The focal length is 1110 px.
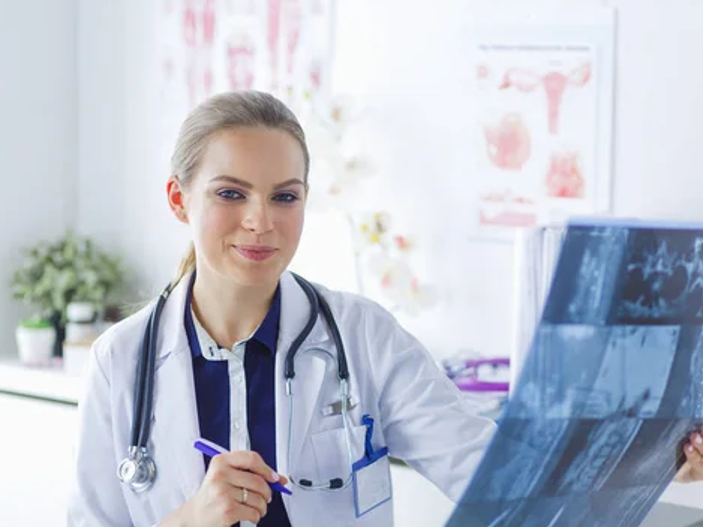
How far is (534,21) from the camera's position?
2.29 metres

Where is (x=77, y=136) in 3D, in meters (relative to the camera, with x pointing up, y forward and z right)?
(0.36, 3.15, -0.78)

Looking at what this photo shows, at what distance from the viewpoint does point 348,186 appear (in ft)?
8.21

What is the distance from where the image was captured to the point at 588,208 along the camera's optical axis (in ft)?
7.38

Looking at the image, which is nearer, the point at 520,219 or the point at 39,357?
the point at 520,219

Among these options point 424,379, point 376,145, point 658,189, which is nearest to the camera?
point 424,379

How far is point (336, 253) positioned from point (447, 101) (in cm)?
47

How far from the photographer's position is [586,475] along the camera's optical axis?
1004 millimetres

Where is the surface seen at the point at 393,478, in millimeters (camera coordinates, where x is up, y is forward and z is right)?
(-403, 2093, 79)

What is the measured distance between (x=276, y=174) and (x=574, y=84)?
101cm

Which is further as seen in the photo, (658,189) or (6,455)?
(6,455)

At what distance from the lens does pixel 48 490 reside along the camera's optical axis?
2.70 metres

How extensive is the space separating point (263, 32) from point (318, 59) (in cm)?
19

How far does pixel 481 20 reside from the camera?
2369 mm

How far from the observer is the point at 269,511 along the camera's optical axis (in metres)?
1.46

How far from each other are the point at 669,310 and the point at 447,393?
1.94 feet

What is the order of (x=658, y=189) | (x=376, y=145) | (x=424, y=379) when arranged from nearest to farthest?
(x=424, y=379) < (x=658, y=189) < (x=376, y=145)

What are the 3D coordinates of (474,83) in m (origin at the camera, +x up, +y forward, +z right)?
(0.39, 2.38, 0.26)

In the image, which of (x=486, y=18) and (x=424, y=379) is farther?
(x=486, y=18)

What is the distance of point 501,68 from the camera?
234 centimetres

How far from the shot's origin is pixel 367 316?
61.8 inches

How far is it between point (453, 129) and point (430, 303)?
38 cm

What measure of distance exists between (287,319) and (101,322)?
4.89 feet
